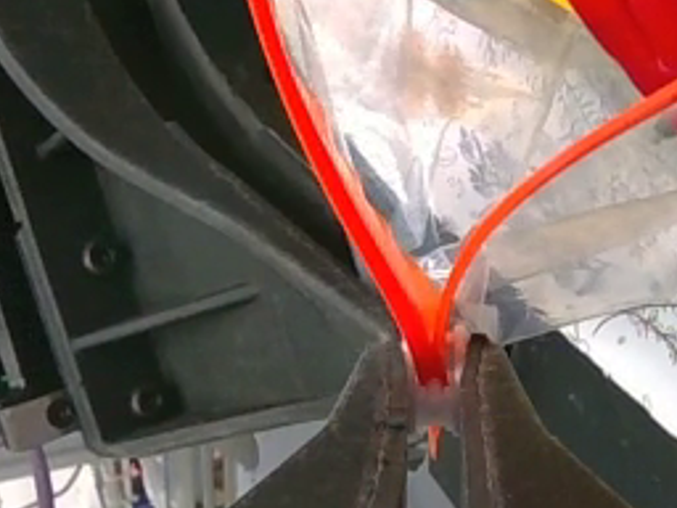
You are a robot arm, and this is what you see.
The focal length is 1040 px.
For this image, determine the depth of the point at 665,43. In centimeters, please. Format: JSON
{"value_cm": 13.6}
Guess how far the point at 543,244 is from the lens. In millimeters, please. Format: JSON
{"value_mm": 148}
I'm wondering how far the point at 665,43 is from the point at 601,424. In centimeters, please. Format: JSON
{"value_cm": 23.8}
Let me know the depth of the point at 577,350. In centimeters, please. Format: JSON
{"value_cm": 35.7}
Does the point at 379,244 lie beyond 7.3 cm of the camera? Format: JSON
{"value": true}
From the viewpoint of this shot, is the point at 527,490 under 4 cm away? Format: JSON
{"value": false}
